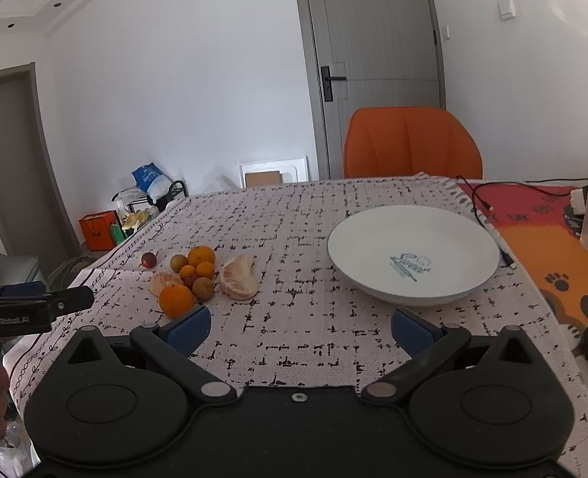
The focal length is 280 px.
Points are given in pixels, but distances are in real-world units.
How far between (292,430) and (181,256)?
1.238 feet

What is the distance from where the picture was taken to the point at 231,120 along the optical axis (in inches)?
69.14

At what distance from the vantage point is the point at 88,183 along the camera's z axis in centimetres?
209.6

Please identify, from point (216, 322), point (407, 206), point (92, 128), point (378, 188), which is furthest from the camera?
point (92, 128)

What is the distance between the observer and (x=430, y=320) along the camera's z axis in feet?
0.80

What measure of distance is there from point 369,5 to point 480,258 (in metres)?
1.80

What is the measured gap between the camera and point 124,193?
1.91 meters

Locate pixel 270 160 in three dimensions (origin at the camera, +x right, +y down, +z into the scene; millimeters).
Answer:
(-157, -533, 1857)

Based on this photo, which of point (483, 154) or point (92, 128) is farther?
point (92, 128)

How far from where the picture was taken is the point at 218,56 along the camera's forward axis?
154.1 cm

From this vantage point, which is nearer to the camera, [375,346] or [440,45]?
[375,346]

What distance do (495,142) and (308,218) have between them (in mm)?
1128

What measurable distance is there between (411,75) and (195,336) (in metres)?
1.89

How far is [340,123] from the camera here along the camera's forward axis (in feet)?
5.50

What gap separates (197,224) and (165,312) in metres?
0.27

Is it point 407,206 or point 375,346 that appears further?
point 407,206

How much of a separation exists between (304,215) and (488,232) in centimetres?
30.4

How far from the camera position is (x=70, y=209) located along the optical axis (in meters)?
2.13

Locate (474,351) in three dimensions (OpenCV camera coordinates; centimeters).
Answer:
(5.7, 3.6, 7.1)

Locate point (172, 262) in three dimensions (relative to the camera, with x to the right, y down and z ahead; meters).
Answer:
(-0.173, 0.033, 0.378)

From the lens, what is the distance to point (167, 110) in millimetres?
1757

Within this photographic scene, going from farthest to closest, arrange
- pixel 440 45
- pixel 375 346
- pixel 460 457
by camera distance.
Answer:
pixel 440 45 > pixel 375 346 > pixel 460 457

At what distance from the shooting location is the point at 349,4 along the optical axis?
1.28 m
